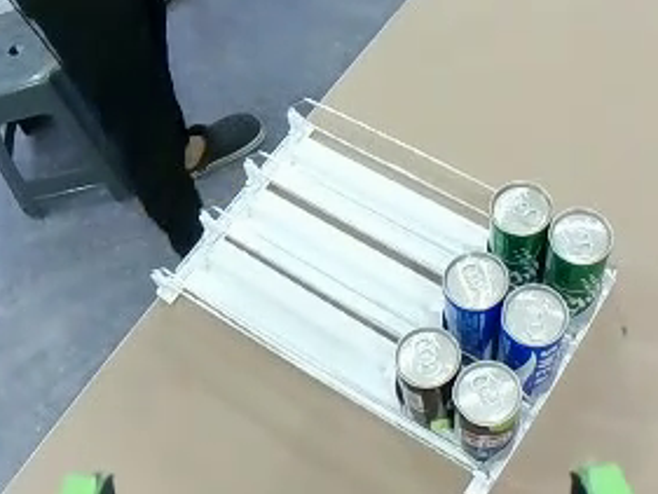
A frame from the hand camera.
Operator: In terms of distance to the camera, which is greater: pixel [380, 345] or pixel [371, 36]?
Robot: Pixel [371, 36]
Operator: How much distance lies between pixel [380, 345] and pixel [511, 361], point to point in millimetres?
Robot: 156 mm
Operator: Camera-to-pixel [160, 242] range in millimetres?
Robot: 1949 mm
